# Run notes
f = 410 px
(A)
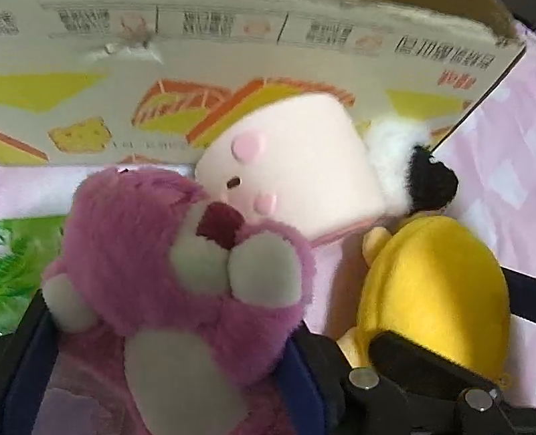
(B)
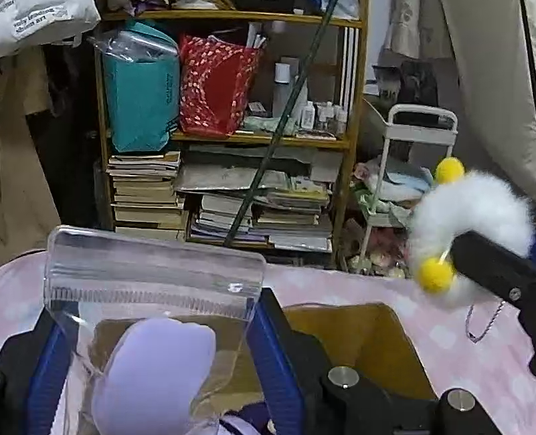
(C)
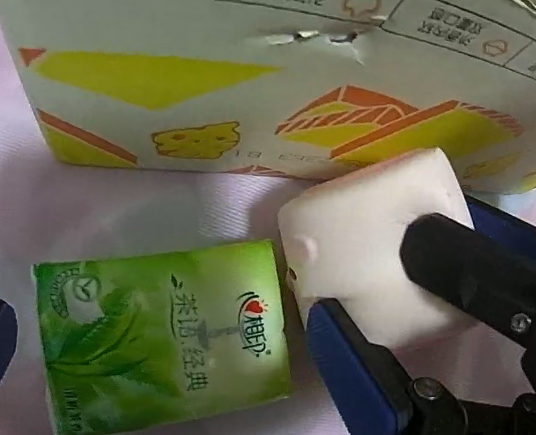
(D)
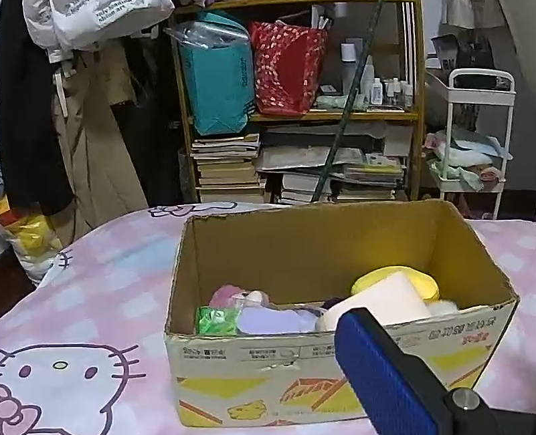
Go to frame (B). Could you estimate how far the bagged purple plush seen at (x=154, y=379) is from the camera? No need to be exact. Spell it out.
ten centimetres
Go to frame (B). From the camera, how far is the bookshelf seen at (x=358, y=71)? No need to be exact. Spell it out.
ninety-nine centimetres
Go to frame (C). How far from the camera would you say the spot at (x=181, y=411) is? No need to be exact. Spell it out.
eleven centimetres
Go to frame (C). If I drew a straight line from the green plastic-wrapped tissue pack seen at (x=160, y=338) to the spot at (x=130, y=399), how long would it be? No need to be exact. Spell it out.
two centimetres
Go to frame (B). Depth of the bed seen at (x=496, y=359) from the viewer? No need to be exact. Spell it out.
forty-four centimetres
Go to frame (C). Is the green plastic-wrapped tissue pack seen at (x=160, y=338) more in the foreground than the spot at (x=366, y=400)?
no
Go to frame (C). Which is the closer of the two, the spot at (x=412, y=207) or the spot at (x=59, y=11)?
the spot at (x=59, y=11)
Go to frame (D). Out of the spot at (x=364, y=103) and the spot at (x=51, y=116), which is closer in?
the spot at (x=51, y=116)
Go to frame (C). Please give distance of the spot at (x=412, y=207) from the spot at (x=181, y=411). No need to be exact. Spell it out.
eight centimetres
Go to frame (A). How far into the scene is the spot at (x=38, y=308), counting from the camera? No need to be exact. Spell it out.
nine centimetres
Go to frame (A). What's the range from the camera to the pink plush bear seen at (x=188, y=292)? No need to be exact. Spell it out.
nine centimetres
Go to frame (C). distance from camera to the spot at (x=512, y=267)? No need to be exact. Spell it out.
eight centimetres
